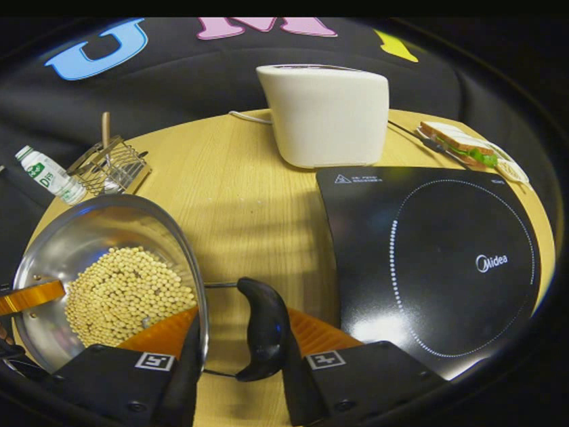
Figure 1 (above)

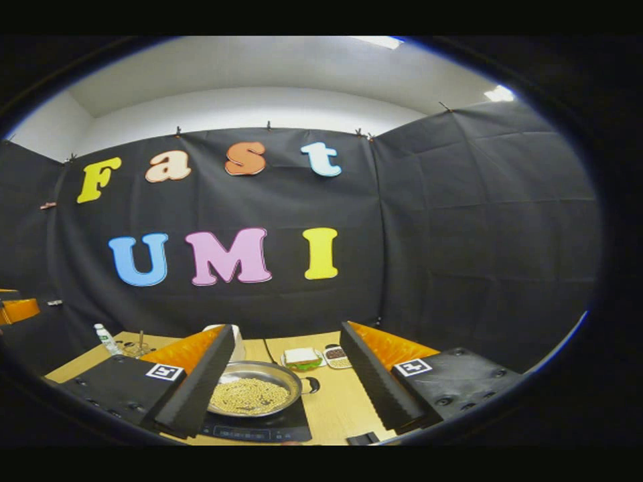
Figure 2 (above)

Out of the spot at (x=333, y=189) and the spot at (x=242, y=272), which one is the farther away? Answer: the spot at (x=333, y=189)
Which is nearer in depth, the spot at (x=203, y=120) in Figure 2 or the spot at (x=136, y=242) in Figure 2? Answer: the spot at (x=136, y=242) in Figure 2
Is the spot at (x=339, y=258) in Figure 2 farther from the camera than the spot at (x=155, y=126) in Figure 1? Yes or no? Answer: yes
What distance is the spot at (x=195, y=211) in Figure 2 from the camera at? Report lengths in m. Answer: 0.767 m
